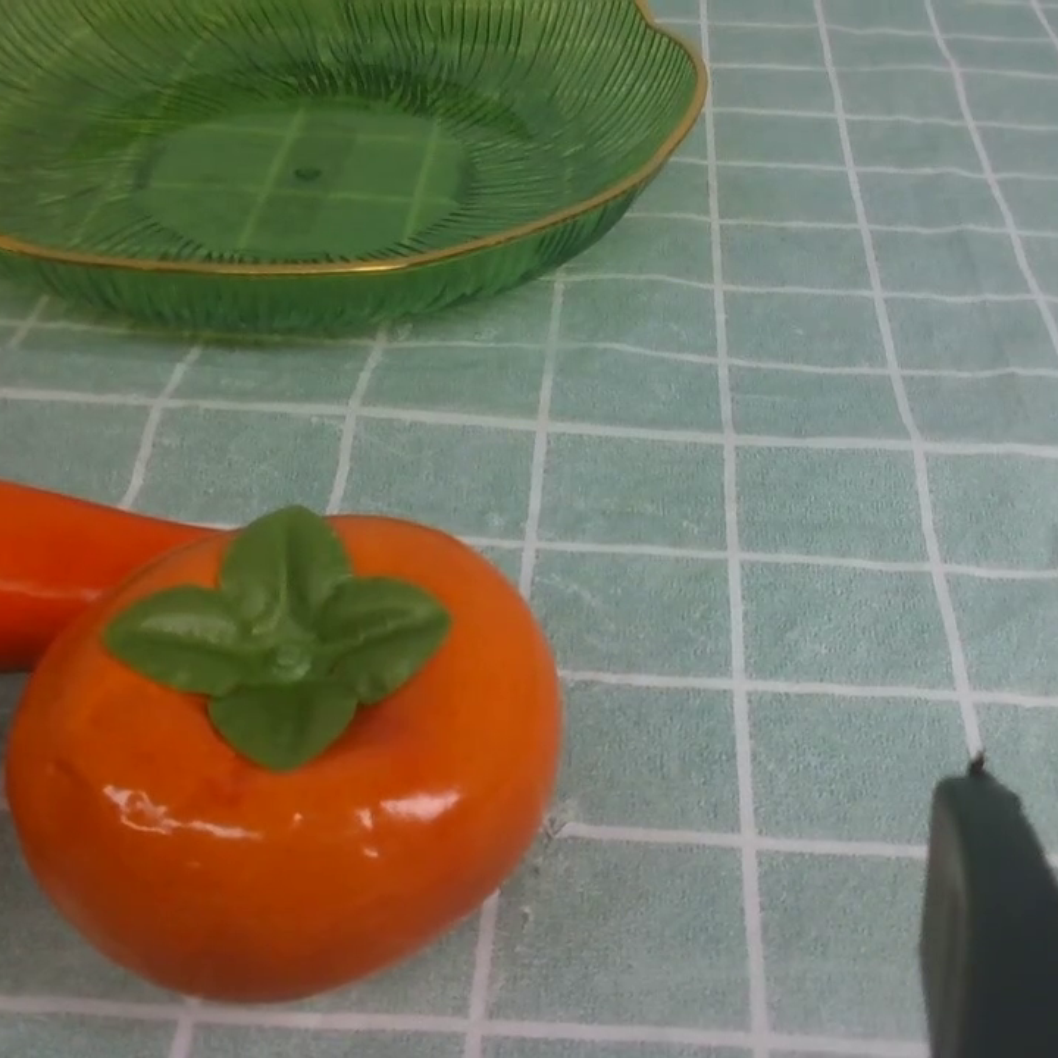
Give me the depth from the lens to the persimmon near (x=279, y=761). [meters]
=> Approximately 0.194 meters.
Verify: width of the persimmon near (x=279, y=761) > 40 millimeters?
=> Yes.
